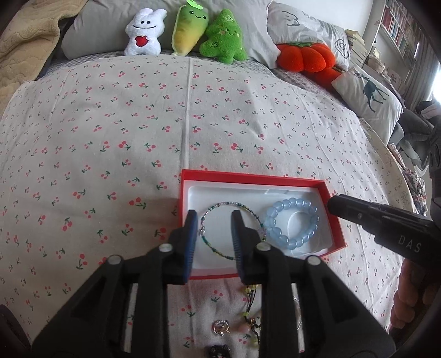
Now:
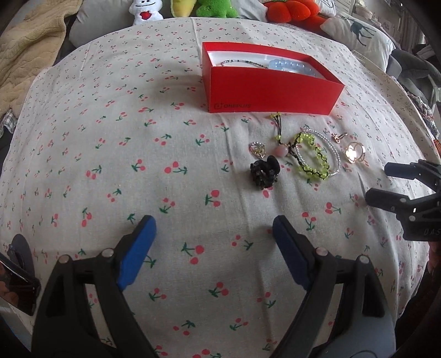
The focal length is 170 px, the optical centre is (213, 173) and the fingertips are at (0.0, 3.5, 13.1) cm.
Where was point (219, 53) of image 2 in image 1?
[204, 187]
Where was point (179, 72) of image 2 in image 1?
[149, 189]
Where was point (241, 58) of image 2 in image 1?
[233, 198]
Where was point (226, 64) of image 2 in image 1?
[210, 215]
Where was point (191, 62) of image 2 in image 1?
[167, 168]
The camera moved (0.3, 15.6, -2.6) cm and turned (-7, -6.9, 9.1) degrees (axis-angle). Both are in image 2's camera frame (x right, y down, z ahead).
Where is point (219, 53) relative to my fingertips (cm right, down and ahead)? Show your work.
In image 1: (204, 187)
Lens distortion: too large to triangulate
Depth by eye ≈ 18.7 cm
Right of the camera ≈ 0.9 cm
Down from the camera ≈ -16.1 cm
From the fingertips = (right, down, depth) − fingertips = (0.9, -16.1, 18.7) − (0.0, 3.5, 13.1) = (0.9, -19.6, 5.6) cm
Would the fingertips close on that exact spot? no
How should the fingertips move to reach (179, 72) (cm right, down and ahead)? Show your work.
In image 1: (149, 189)
Lens distortion: too large to triangulate
Depth by eye ≈ 21.7 cm
Right of the camera ≈ -5.0 cm
Down from the camera ≈ -15.0 cm
From the fingertips = (right, down, depth) − fingertips = (-5.0, -15.0, 21.7) − (0.0, 3.5, 13.1) = (-5.0, -18.5, 8.6) cm
Would the fingertips close on that exact spot? no
